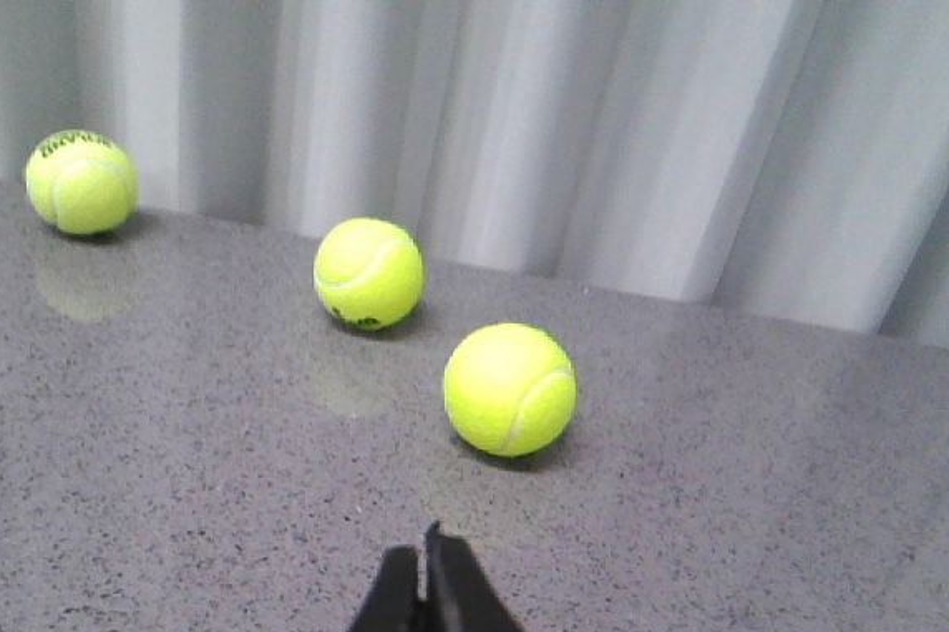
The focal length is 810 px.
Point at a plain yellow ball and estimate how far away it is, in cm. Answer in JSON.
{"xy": [508, 374], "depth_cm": 38.7}
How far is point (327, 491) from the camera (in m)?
0.373
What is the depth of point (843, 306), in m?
0.645
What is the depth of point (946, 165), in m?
0.589
